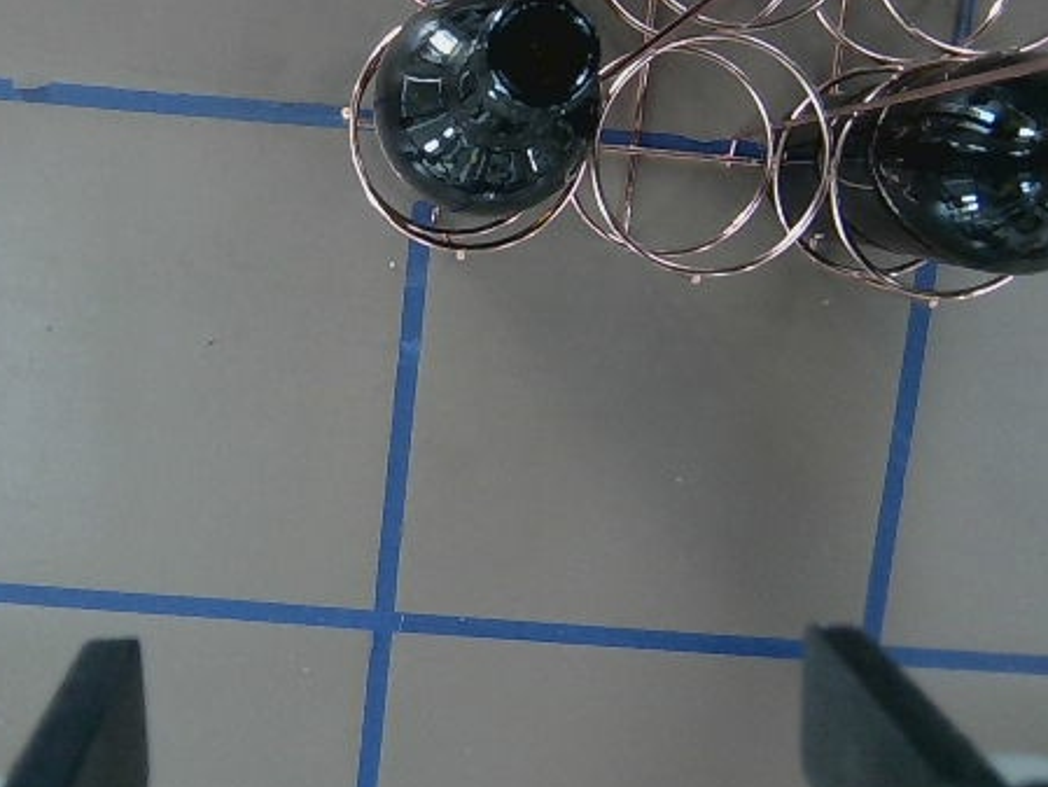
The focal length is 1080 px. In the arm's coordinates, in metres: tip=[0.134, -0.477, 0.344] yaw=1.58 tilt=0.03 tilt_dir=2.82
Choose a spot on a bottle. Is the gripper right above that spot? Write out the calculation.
Bottle: pixel (1000, 176)
Spot straight below the gripper: (407, 332)
Error right in the image ≈ 0.179 m
Error up in the image ≈ 0.069 m
Image right, in the arm's axes = (cos(yaw), sin(yaw)) = (cos(1.58), sin(1.58)) = (-0.009, 1.000)
Image up, in the arm's axes = (-sin(yaw), cos(yaw)) = (-1.000, -0.009)
Move = error right × image right + error up × image up = 0.179 × (-0.009, 1.000) + 0.069 × (-1.000, -0.009) = (-0.071, 0.178) m
New position = tip + move = (0.134, -0.477) + (-0.071, 0.178) = (0.063, -0.299) m
Length of the move = √((-0.071)² + 0.178²) = 0.192 m
Lined up (within 0.02 m)? 0.192 ≥ 0.02, so no
